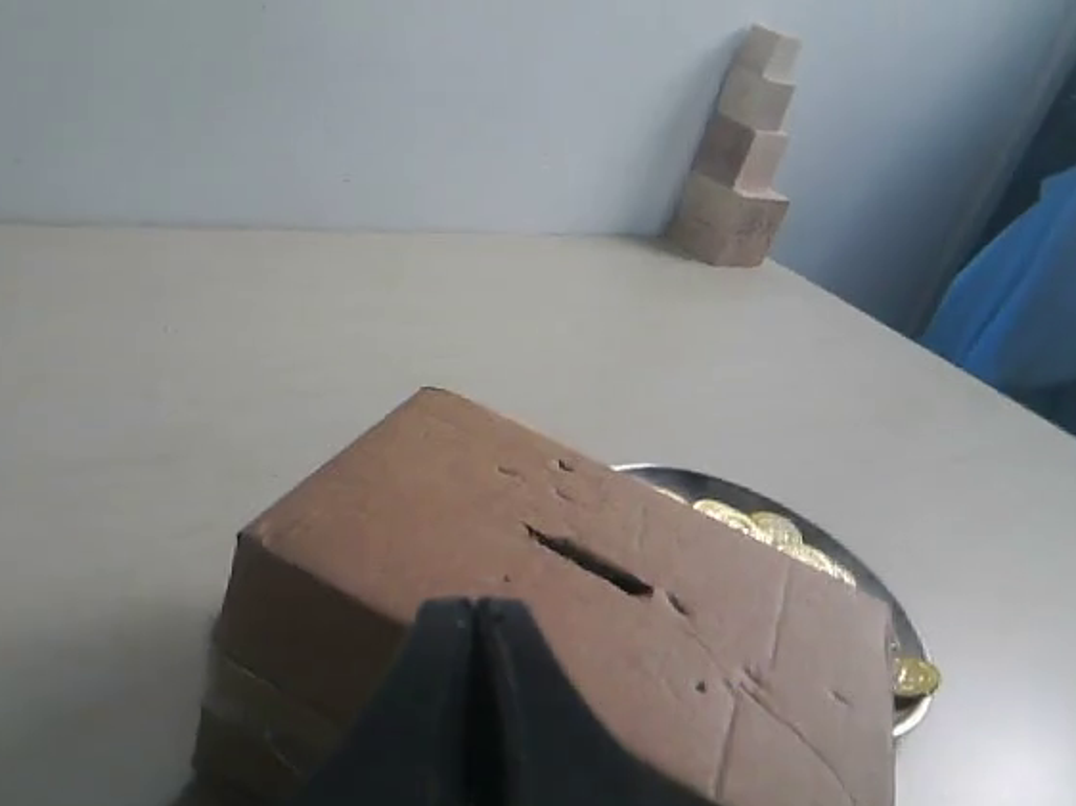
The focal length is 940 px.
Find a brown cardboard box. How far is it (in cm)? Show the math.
Position in the image: (730, 665)
Endpoints: (242, 533), (891, 717)
Size in the image = √((891 − 242)² + (717 − 533)²) = 675 px
Physical size ≈ 19.3 cm
Depth = focal length × physical size ÷ size in the image = 940 × 19.3 ÷ 675 = 26.9 cm
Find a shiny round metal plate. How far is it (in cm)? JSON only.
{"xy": [908, 642], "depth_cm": 47.6}
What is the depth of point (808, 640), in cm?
29.5
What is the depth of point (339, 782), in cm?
7.5
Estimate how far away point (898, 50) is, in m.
1.085
